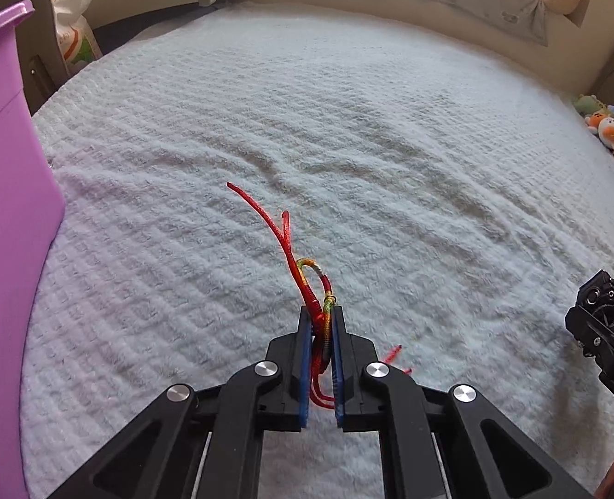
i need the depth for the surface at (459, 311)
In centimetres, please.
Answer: About 16.3 cm
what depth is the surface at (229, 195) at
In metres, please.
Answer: About 0.202 m
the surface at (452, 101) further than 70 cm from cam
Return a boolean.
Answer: False
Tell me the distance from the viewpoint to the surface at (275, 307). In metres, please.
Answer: About 0.157 m
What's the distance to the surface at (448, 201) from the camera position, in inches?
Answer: About 8.6 in
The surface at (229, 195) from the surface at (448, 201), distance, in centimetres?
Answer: About 18.1 cm
